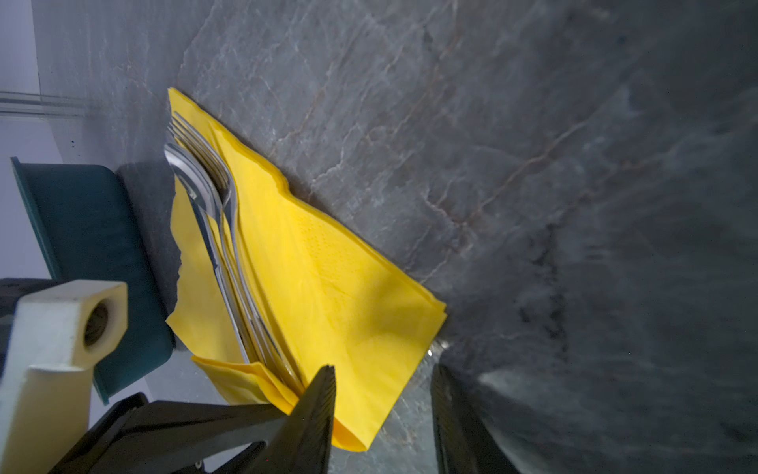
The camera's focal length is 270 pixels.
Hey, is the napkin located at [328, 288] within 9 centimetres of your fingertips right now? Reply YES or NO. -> YES.
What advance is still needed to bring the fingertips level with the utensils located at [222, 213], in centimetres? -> Approximately 7.9 centimetres.
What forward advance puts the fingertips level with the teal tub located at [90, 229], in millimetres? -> Approximately 170 millimetres.
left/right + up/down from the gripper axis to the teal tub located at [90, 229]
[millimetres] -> 279 millimetres to the left and 30 millimetres down.
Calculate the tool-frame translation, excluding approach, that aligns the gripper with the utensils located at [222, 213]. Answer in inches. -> 3.5 inches to the left and 1.0 inches up.
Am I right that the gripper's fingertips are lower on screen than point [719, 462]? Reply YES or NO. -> NO.
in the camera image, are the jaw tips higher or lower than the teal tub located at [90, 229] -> Lower.
